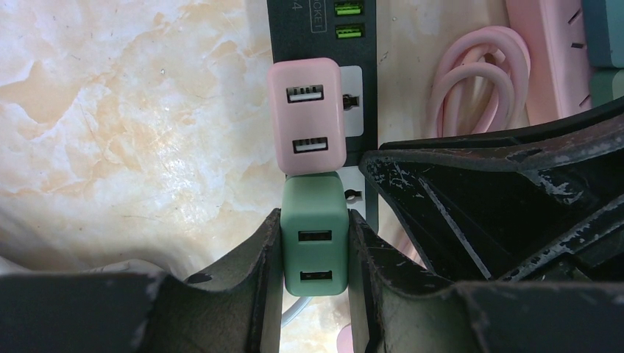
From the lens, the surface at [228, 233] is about 20.6 cm away.
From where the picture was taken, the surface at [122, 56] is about 16.9 cm away.
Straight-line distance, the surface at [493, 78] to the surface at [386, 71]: 5.5 cm.
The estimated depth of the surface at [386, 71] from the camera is 18.0 cm.
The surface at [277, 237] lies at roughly 11.0 cm from the camera.
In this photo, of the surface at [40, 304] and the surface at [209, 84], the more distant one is the surface at [209, 84].
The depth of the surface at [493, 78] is 15.3 cm.
